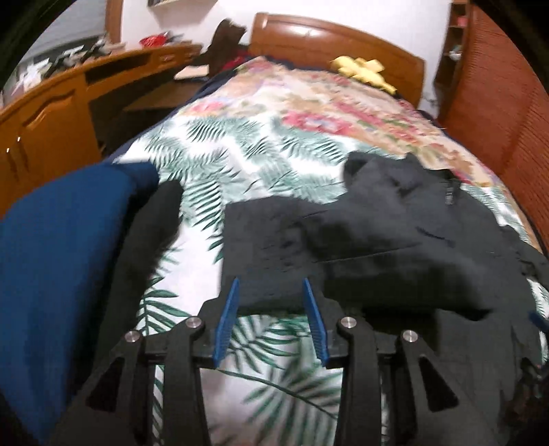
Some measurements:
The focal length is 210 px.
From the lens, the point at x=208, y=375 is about 4.2 inches away.
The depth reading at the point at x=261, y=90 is 28.2 inches.
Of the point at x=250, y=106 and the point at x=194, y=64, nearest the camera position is the point at x=250, y=106.
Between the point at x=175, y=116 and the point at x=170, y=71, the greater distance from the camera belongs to the point at x=170, y=71.
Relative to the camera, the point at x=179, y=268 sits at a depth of 6.0 inches.
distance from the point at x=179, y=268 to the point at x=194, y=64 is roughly 64.6 inches
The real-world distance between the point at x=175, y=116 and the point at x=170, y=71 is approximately 42.1 inches.
